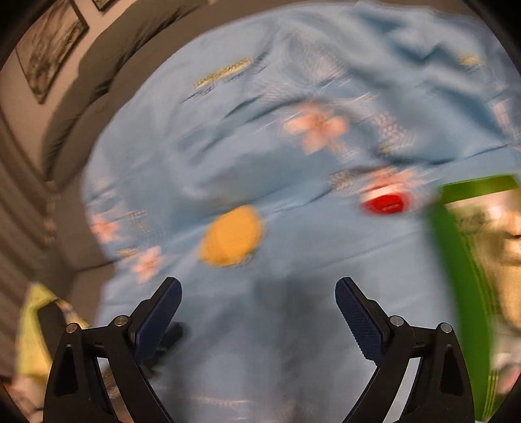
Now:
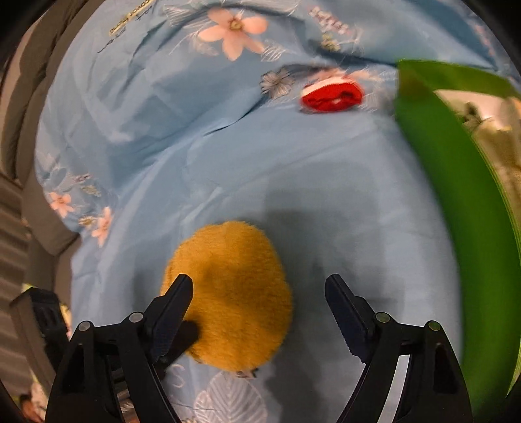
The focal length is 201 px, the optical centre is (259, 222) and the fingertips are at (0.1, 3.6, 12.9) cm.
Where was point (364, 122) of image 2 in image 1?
[409, 226]
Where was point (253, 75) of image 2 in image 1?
[327, 169]
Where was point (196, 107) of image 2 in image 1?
[272, 185]
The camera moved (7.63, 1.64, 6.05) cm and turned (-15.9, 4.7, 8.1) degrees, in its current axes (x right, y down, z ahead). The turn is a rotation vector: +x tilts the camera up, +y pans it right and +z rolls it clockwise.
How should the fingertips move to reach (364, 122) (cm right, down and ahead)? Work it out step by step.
Same point in image 1: (409, 226)
Lens distortion: too large to triangulate
Depth ≈ 16.4 cm
Right of the camera ≈ 10.7 cm
Down from the camera ≈ -10.0 cm
From the fingertips = (right, down, depth) - fingertips = (10.7, -10.0, 16.4) - (0.1, 3.6, 12.9) = (10.6, -13.6, 3.5) cm
If I closed now, would that point be between the fingertips? no
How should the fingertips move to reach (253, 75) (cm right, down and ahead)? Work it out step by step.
Same point in image 1: (327, 169)
Lens distortion: too large to triangulate
Depth ≈ 21.5 cm
Right of the camera ≈ -0.7 cm
Down from the camera ≈ -19.6 cm
From the fingertips = (right, down, depth) - fingertips = (-0.7, -19.6, 21.5) - (0.1, 3.6, 12.9) = (-0.8, -23.2, 8.6) cm
If I closed now, would that point be between the fingertips? no
